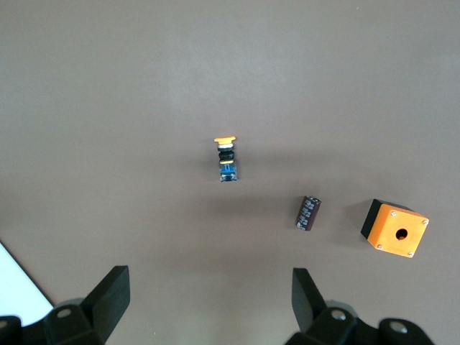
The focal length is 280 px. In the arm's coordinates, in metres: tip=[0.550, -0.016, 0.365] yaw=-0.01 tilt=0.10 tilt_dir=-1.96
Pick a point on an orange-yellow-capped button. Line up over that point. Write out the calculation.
Orange-yellow-capped button: pixel (226, 160)
Going straight down, the gripper lands at: (230, 168)
Offset right in the picture ≈ -0.007 m
Offset up in the picture ≈ 0.013 m
Picture right, in the arm's axes = (cos(yaw), sin(yaw)) = (cos(-0.01), sin(-0.01)) = (1.000, -0.010)
Picture up, in the arm's axes = (-sin(yaw), cos(yaw)) = (0.010, 1.000)
Move = offset right × picture right + offset up × picture up = -0.007 × (1.000, -0.010) + 0.013 × (0.010, 1.000) = (-0.007, 0.013) m
Goal = tip + move = (0.550, -0.016) + (-0.007, 0.013) = (0.543, -0.003) m
Distance to move = √((-0.007)² + 0.013²) = 0.015 m
Lined up before the move (within 0.02 m)? 0.015 < 0.02, so yes
